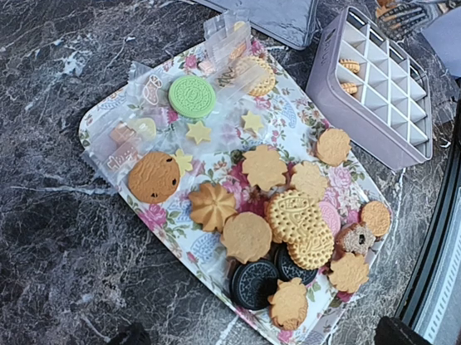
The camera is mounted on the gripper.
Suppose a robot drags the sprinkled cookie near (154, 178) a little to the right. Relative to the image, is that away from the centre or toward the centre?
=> toward the centre
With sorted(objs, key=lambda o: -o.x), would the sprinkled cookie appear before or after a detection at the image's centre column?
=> after
